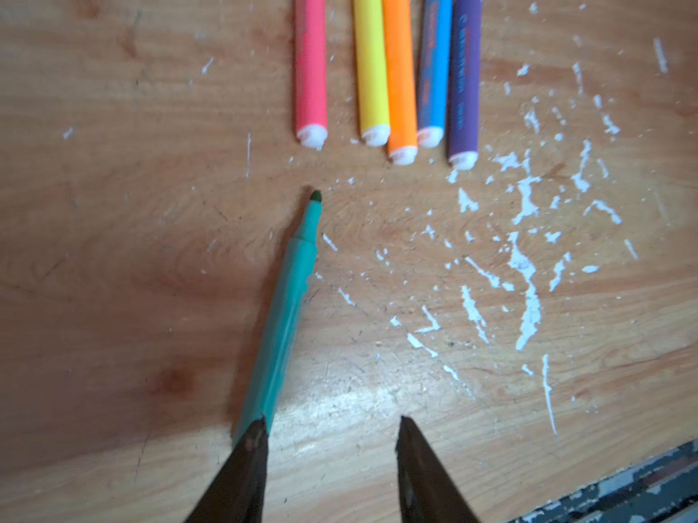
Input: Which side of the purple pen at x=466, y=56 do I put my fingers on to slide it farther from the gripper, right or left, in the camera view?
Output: left
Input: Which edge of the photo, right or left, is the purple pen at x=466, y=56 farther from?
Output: left
